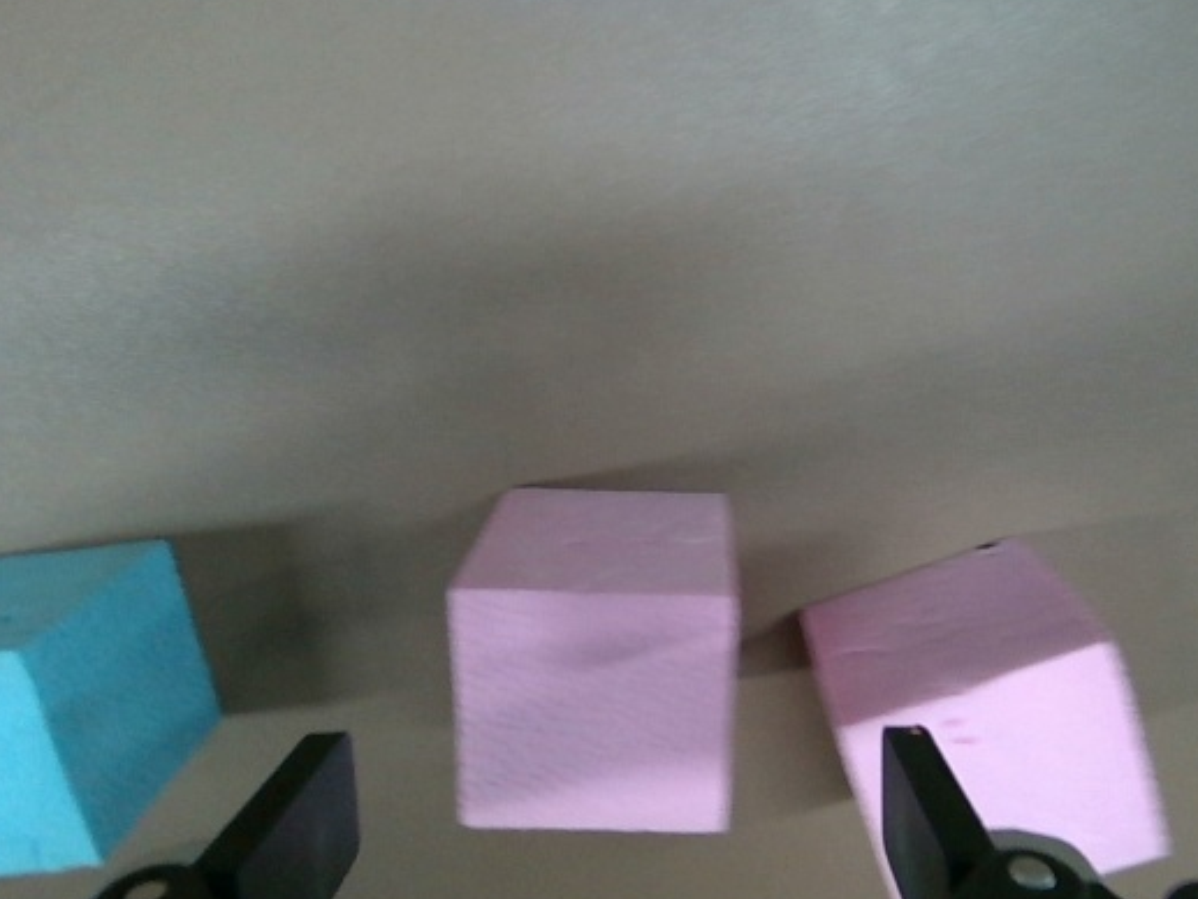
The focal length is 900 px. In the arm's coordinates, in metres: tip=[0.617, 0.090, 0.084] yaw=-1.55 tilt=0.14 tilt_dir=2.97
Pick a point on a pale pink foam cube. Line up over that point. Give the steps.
Pale pink foam cube: at (599, 654)
Where the gripper would land: (630, 667)
Error right in the image ~ -0.006 m
Error up in the image ~ 0.003 m
Image right, in the arm's axes = (cos(yaw), sin(yaw)) = (cos(-1.55), sin(-1.55)) = (0.021, -1.000)
Image up, in the arm's axes = (-sin(yaw), cos(yaw)) = (1.000, 0.021)
Move = error right * image right + error up * image up = -0.006 * (0.021, -1.000) + 0.003 * (1.000, 0.021) = (0.003, 0.006) m
Goal = tip + move = (0.617, 0.090) + (0.003, 0.006) = (0.620, 0.096) m
Length of the move = sqrt(0.003**2 + 0.006**2) = 0.007 m
Lined up already (within 0.02 m)? 0.007 < 0.02, so yes
